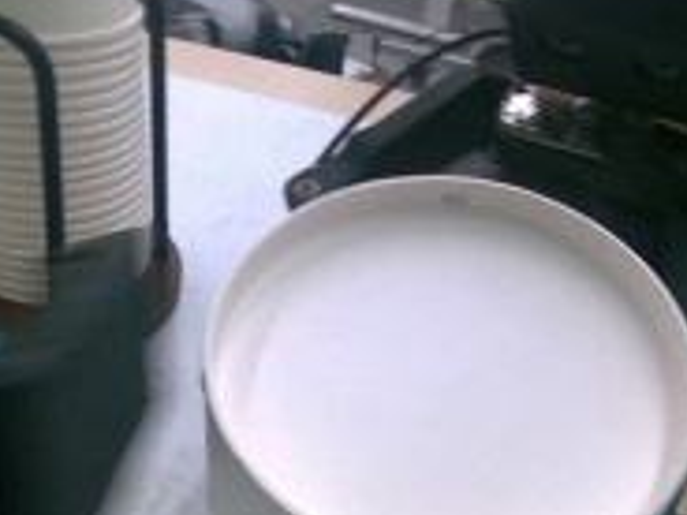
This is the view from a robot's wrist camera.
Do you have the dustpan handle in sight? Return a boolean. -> false
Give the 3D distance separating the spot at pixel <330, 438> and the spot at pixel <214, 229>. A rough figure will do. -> 13 inches
